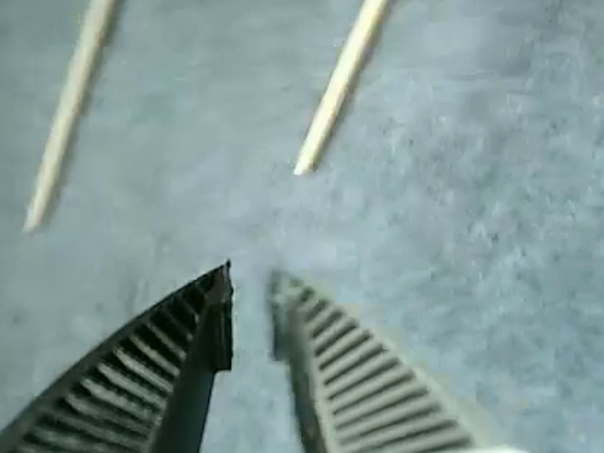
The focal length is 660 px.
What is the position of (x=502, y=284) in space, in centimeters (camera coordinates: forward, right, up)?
(24.8, 7.4, -2.1)

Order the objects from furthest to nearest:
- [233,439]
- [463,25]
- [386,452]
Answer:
[233,439] → [463,25] → [386,452]

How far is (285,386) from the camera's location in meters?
0.298

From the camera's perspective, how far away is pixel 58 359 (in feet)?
1.119

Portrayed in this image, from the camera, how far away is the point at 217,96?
0.261 m

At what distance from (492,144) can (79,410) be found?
17.9 cm

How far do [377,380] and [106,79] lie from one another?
0.713 ft

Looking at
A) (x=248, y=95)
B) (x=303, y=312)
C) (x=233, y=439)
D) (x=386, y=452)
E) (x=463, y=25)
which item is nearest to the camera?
(x=386, y=452)

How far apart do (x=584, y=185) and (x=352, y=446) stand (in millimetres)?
170

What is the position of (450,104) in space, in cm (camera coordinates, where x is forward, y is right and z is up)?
(23.1, 5.2, 4.3)

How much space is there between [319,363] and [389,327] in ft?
0.557

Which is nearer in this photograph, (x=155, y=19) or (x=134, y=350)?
(x=134, y=350)

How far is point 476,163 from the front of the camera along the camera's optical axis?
0.235 meters

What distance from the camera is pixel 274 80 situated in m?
0.250

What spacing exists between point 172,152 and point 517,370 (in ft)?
0.532

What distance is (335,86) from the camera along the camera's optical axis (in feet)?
0.793

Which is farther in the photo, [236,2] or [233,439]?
[233,439]

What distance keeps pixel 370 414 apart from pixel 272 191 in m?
0.180

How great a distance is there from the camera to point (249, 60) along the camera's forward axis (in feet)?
0.823

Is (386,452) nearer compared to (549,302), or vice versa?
(386,452)

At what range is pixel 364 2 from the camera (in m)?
0.229

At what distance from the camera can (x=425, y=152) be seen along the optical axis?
239 millimetres

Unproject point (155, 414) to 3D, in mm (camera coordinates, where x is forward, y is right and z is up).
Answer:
(92, -20, -26)
